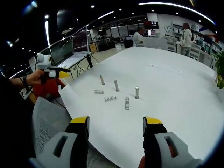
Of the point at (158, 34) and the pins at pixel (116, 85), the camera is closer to the pins at pixel (116, 85).
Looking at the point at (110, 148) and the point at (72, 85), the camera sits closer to the point at (110, 148).
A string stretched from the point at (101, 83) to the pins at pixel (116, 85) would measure one hundred thirty millimetres.
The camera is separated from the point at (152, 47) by one thousand twenty-nine millimetres.
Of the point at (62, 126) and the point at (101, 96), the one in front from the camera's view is the point at (62, 126).
